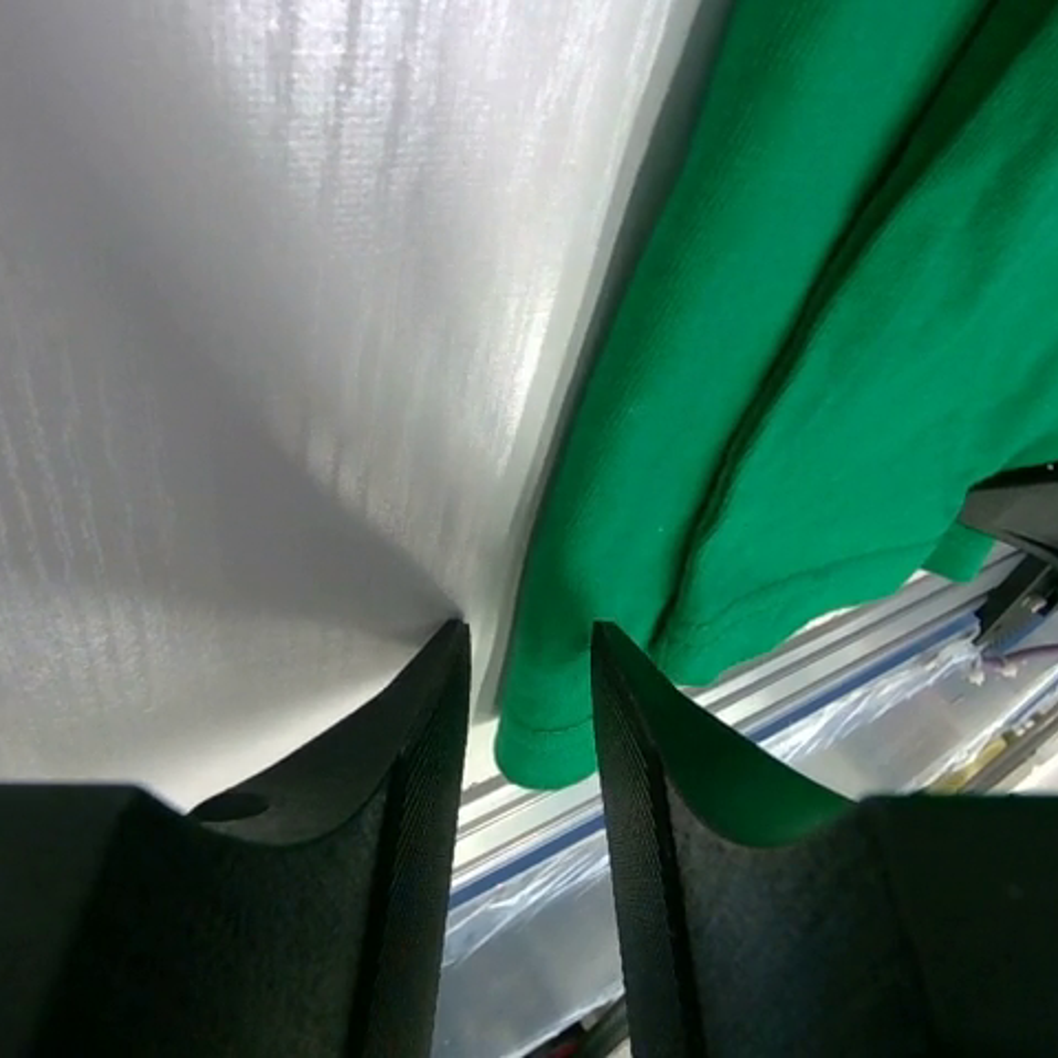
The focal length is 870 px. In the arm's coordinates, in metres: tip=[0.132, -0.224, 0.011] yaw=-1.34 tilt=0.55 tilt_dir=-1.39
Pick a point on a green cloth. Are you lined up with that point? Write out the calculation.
Green cloth: at (946, 210)
Spot straight below the gripper: (522, 636)
Error right in the picture ≈ 0.062 m
Error up in the picture ≈ 0.067 m
Picture right, in the arm's axes = (cos(yaw), sin(yaw)) = (cos(-1.34), sin(-1.34)) = (0.229, -0.973)
Picture up, in the arm's axes = (-sin(yaw), cos(yaw)) = (0.973, 0.229)
Move = error right × picture right + error up × picture up = 0.062 × (0.229, -0.973) + 0.067 × (0.973, 0.229) = (0.079, -0.045) m
Goal = tip + move = (0.132, -0.224) + (0.079, -0.045) = (0.211, -0.269) m
Distance to move = √(0.079² + (-0.045)²) = 0.091 m
Lined up (within 0.02 m)? 0.091 ≥ 0.02, so no
